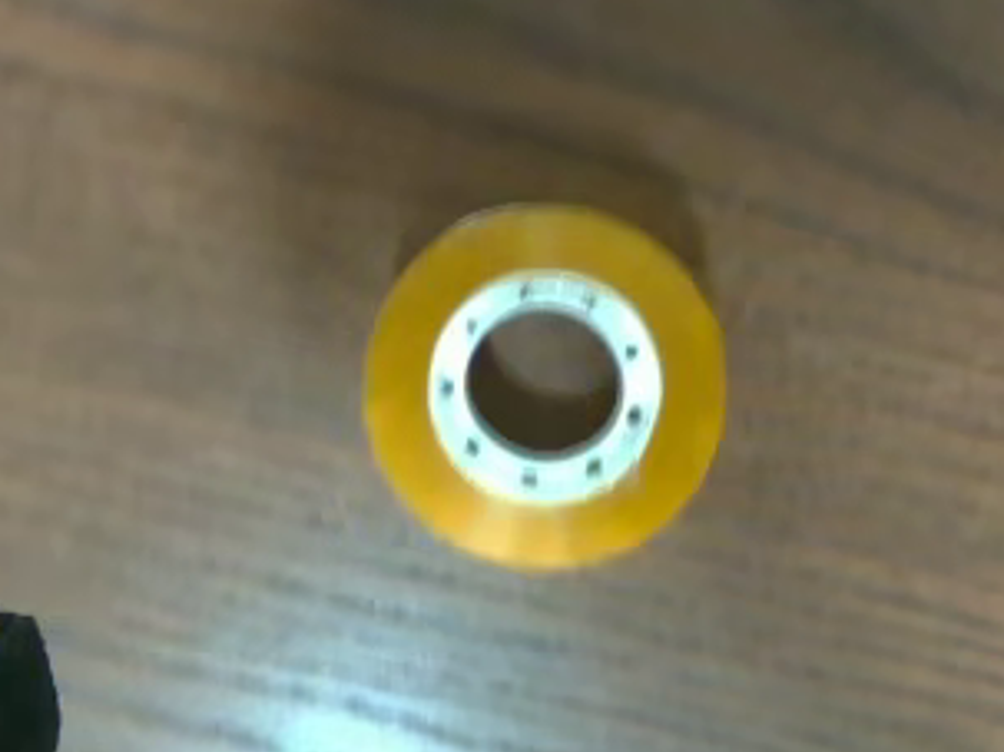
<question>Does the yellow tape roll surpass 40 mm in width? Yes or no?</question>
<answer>yes</answer>
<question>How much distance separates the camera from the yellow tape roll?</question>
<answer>I'd estimate 165 mm.</answer>
